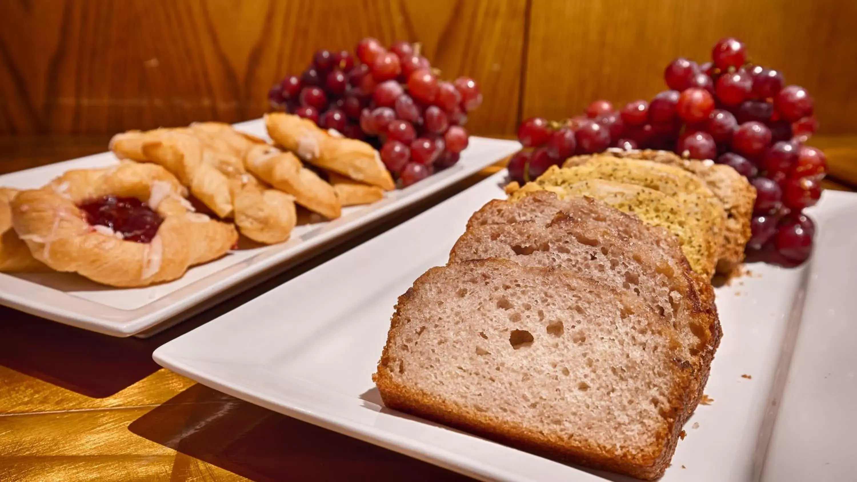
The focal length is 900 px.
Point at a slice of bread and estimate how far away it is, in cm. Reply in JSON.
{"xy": [603, 261], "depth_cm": 33.1}
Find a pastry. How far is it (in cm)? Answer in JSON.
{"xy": [119, 226], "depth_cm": 40.6}
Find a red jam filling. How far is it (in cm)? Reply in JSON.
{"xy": [123, 217], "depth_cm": 41.0}
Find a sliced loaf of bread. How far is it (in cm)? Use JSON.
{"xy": [717, 185], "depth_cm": 43.1}
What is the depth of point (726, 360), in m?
0.363
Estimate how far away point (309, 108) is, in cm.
57.1
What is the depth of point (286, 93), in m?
0.597
